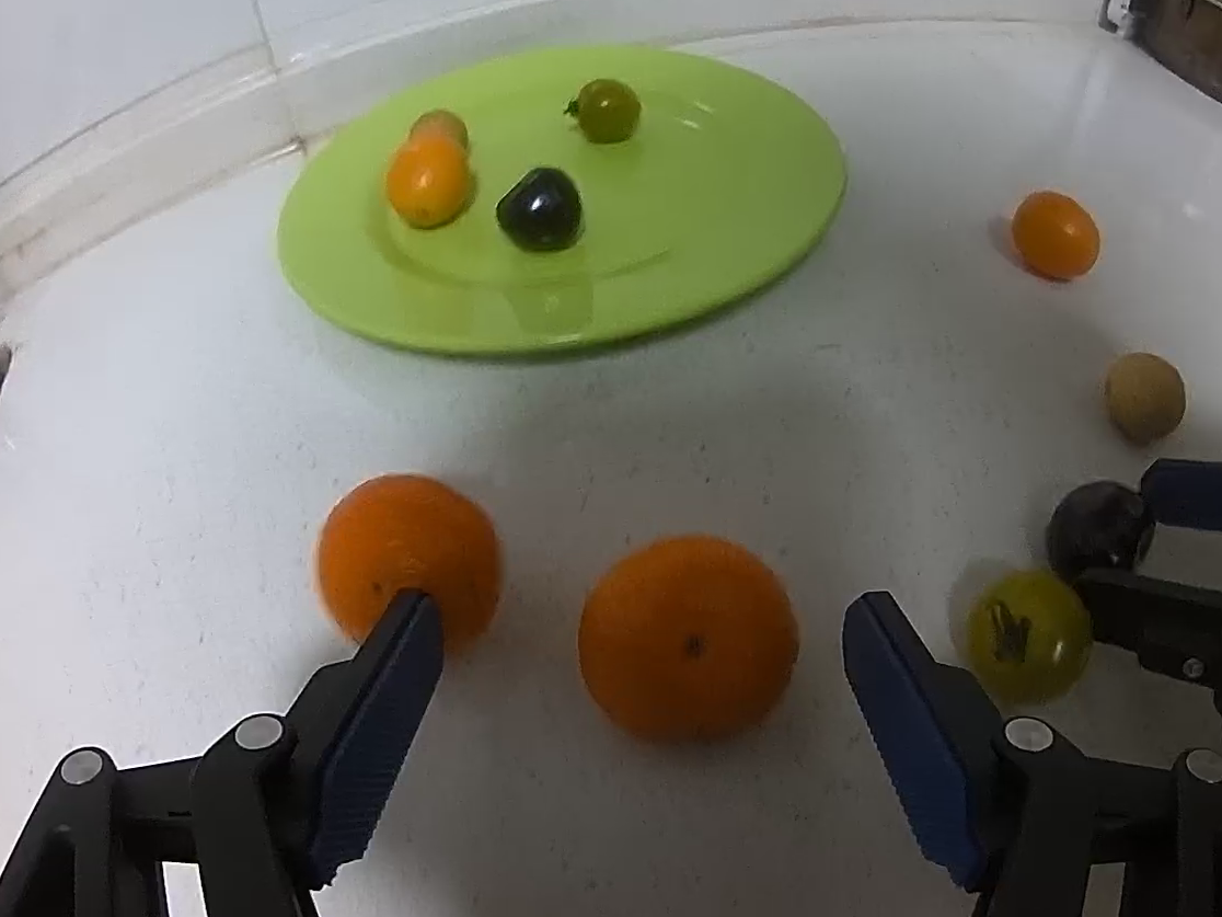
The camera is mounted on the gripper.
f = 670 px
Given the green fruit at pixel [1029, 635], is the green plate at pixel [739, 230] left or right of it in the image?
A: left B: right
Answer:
A: left
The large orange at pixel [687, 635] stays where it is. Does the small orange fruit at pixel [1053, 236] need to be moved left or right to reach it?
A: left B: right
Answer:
A: left
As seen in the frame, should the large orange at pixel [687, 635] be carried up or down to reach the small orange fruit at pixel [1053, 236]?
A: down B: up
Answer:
B: up
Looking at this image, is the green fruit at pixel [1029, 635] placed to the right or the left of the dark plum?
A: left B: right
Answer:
B: right
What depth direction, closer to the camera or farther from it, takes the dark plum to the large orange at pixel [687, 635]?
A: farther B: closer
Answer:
B: closer
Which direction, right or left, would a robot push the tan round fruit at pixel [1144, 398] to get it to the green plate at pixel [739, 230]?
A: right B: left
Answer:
B: left
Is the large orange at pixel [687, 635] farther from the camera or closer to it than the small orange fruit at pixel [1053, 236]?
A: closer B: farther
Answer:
A: closer
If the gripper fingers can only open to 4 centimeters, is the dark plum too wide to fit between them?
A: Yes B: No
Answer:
B: No
